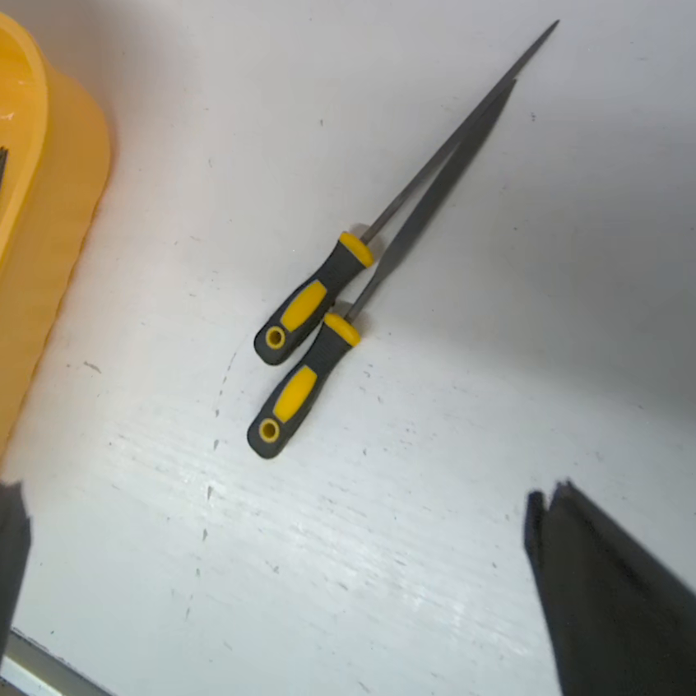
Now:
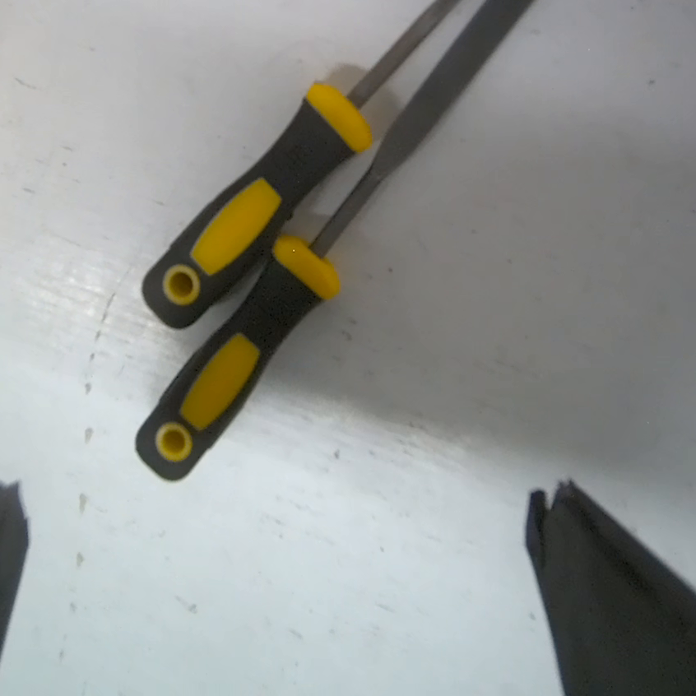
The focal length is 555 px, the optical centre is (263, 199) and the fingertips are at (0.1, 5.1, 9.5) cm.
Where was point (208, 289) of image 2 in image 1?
[289, 340]
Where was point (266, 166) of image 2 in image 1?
[320, 274]
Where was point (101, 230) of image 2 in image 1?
[229, 316]
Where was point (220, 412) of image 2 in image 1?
[296, 411]
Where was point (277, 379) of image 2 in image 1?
[327, 401]
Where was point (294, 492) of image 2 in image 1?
[339, 479]
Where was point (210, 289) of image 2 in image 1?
[290, 340]
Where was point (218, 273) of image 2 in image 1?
[295, 331]
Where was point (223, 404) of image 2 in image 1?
[298, 407]
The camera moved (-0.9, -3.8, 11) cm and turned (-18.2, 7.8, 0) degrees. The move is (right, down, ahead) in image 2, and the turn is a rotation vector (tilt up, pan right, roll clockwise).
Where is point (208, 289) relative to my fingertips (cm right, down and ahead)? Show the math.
Same point in image 1: (289, 340)
Lens distortion: small, but non-square pixels can throw off triangulation
Depth by eye ≈ 12.0 cm
Right of the camera = (x - centre x) × depth / focal length = (208 - 263) × 12.0 / 555 = -1.2 cm
Down from the camera = (y - centre y) × depth / focal length = (289 - 199) × 12.0 / 555 = 1.9 cm
Offset = (right, down, depth) - fingertips = (-1.2, 1.9, 12.0) - (0.1, 5.1, 9.5) = (-1.3, -3.2, 2.5) cm
Between the fingers? no
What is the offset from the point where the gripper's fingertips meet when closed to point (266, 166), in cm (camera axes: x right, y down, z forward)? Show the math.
Same point in image 1: (320, 274)
Lens distortion: small, but non-square pixels can throw off triangulation
Depth by eye ≈ 11.6 cm
Right of the camera = (x - centre x) × depth / focal length = (266 - 263) × 11.6 / 555 = 0.1 cm
Down from the camera = (y - centre y) × depth / focal length = (166 - 199) × 11.6 / 555 = -0.7 cm
Offset = (right, down, depth) - fingertips = (0.1, -0.7, 11.6) - (0.1, 5.1, 9.5) = (0.0, -5.8, 2.1) cm
Between the fingers? no
